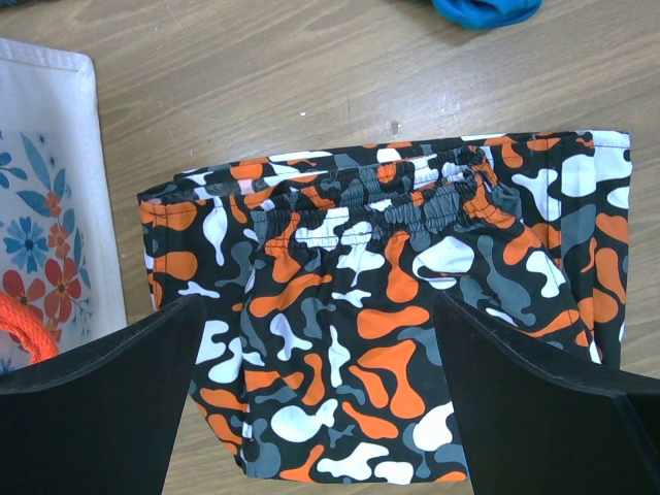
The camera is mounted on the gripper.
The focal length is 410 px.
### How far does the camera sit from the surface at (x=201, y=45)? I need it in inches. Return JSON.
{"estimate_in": 11.5}

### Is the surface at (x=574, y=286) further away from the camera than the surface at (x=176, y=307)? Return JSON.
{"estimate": true}

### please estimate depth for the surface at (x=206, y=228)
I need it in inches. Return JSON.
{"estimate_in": 12.0}

